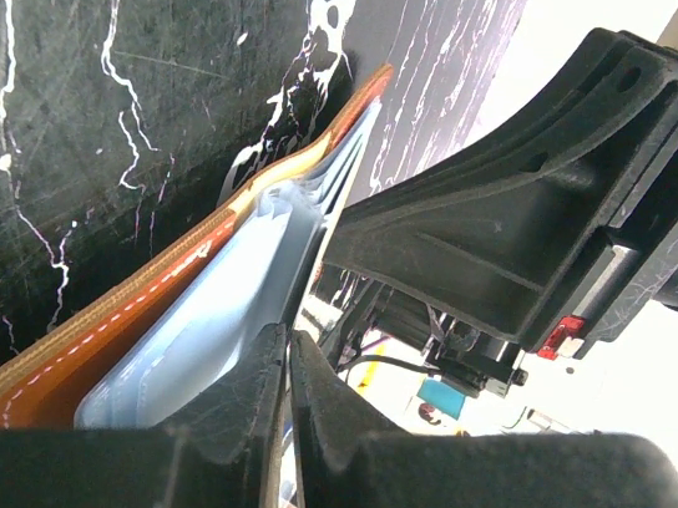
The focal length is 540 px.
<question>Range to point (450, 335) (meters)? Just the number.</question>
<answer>0.486</answer>
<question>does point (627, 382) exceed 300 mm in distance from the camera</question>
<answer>yes</answer>
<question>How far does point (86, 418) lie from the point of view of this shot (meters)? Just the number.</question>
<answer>0.080</answer>
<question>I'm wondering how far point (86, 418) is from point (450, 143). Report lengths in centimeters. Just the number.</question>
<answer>48.7</answer>
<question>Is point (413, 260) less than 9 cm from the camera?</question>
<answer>no</answer>
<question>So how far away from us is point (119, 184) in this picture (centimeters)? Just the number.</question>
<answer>8.8</answer>
